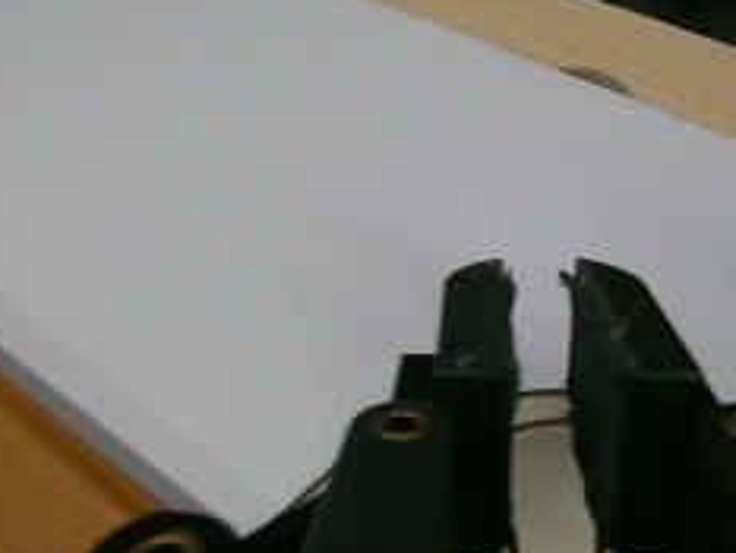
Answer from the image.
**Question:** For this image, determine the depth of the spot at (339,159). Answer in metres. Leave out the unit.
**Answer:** 0.291

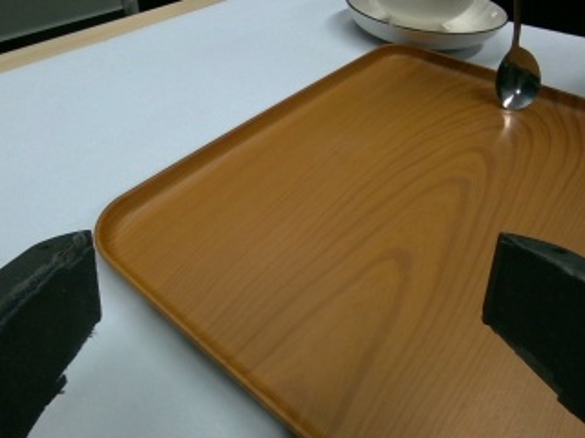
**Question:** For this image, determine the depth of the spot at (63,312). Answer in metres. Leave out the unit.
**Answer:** 0.071

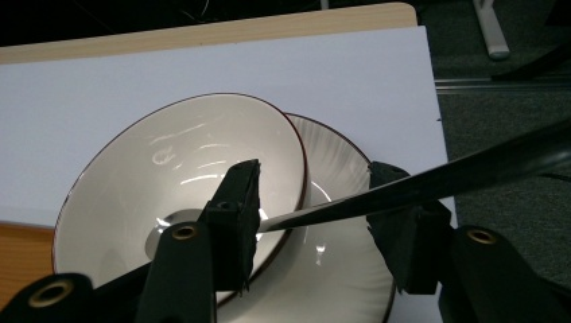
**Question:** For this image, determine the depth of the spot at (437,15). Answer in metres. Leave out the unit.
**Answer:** 1.424

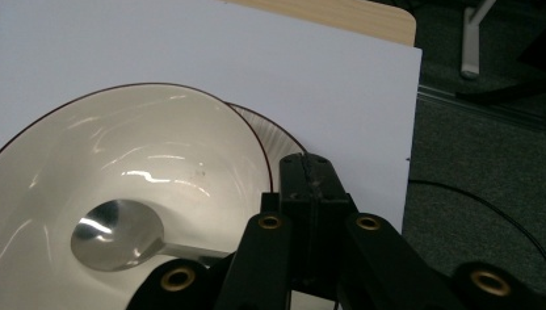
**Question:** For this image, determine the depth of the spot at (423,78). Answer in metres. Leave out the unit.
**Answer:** 1.195

